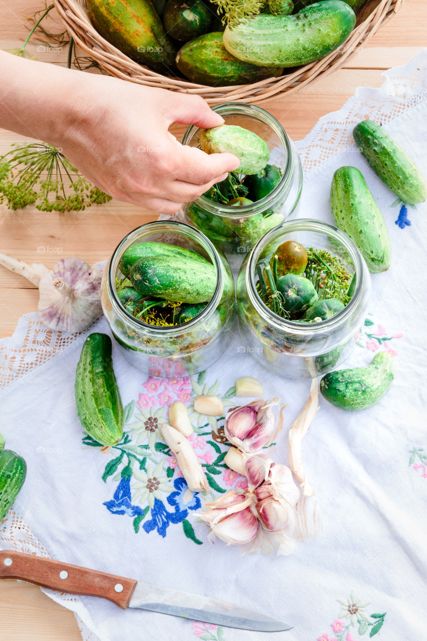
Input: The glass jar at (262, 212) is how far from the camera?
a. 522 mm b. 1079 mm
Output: a.
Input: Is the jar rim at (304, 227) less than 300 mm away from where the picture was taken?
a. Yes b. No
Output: b.
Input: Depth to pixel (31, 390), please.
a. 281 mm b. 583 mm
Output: b.
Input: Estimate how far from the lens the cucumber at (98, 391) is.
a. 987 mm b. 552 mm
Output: b.
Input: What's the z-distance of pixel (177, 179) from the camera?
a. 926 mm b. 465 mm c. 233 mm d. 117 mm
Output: b.
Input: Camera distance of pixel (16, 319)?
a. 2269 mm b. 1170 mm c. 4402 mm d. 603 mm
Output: d.
